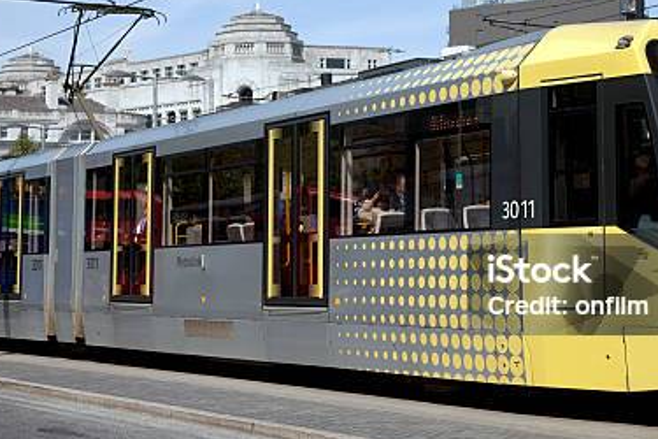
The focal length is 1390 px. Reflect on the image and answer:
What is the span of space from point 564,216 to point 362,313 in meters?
3.35

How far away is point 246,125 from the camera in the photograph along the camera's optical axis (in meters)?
18.3

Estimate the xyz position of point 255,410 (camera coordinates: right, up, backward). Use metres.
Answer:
(-0.73, -1.89, -13.93)

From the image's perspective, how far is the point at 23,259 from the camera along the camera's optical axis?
2535 cm

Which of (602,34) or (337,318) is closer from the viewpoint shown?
(602,34)

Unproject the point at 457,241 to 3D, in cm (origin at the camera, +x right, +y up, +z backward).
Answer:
(133, -23, -1435)

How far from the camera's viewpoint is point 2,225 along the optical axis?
87.4 feet

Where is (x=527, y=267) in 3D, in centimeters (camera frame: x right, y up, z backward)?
(193, -47, -1350)

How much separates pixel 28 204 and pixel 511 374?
13852 mm

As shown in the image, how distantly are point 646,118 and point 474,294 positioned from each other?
262cm

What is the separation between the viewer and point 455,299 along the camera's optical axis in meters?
14.3

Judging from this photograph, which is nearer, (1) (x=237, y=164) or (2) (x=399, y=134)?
(2) (x=399, y=134)

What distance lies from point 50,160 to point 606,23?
13659 mm

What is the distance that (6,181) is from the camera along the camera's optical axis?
26545mm

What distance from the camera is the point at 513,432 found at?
1213cm

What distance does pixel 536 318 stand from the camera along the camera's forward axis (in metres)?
13.4

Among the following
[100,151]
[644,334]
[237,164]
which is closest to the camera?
[644,334]

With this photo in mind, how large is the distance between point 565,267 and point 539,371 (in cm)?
104

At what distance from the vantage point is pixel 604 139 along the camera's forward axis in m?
12.9

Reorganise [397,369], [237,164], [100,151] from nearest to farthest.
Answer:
1. [397,369]
2. [237,164]
3. [100,151]

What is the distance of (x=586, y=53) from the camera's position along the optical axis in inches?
517

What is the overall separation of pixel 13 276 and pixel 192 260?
7.48 metres

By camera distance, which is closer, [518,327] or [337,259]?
[518,327]
